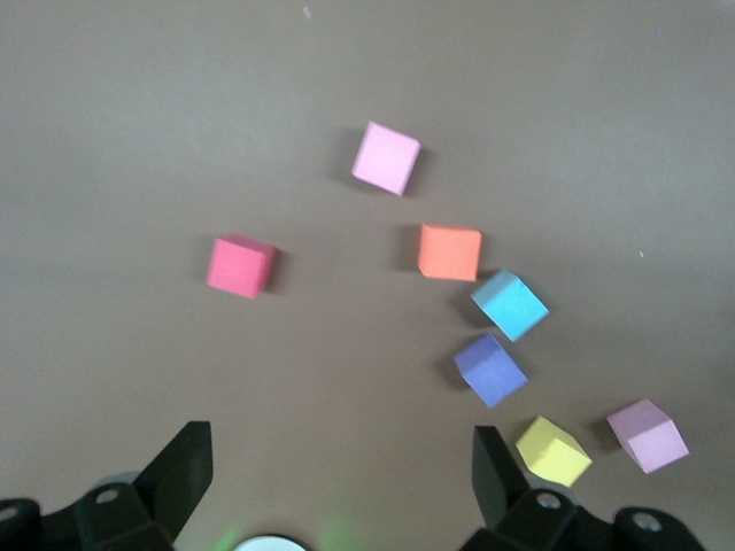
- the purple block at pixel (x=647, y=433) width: 7.0 centimetres
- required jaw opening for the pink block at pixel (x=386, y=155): 6.3 centimetres
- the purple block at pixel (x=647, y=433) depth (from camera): 58.2 centimetres
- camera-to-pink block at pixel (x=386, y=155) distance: 50.8 centimetres
